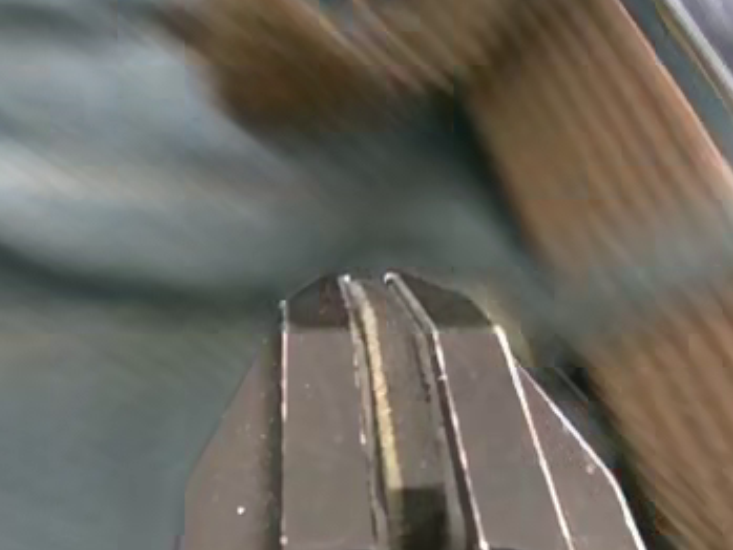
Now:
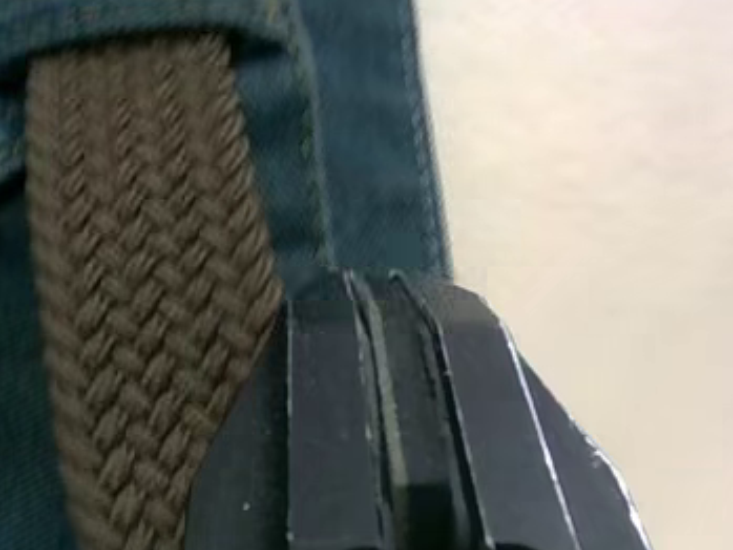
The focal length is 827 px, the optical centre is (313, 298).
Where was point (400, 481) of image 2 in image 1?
on the gripper
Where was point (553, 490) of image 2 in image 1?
on the gripper
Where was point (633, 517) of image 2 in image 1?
on the gripper
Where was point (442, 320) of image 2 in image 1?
on the gripper
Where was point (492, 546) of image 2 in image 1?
on the gripper
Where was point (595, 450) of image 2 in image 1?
on the gripper
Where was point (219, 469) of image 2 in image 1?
on the gripper
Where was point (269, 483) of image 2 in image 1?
on the gripper
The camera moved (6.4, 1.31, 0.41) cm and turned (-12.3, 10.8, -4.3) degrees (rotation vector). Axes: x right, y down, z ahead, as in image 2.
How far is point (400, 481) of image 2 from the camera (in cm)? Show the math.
In image 1: it moves with the camera, so can't triangulate
Estimated depth ≈ 6.1 cm
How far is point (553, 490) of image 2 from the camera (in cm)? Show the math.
In image 1: it moves with the camera, so can't triangulate
Estimated depth ≈ 6.0 cm
